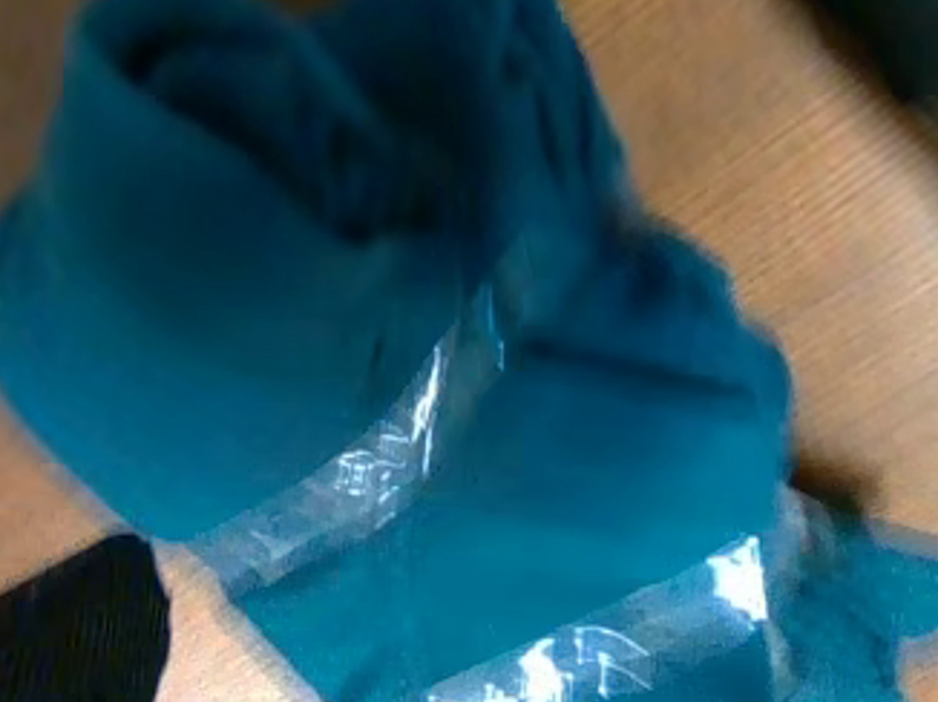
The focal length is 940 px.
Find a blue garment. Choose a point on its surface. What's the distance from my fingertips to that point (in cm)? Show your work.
Where the fingertips would meet: pixel (605, 583), depth ≈ 9.5 cm
Blue garment: pixel (300, 174), depth ≈ 13.5 cm
Ahead = object depth − fingertip depth = 13.5 − 9.5 = 4.0 cm
Right of the fingertips ≈ -4.4 cm
Down from the fingertips ≈ -4.5 cm
Straight-line distance = √(ahead² + right² + down²) = √(4.0² + (-4.4)² + (-4.5)²) = 7.5 cm
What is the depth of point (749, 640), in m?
0.171
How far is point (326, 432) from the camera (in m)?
0.145
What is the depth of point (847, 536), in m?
0.188
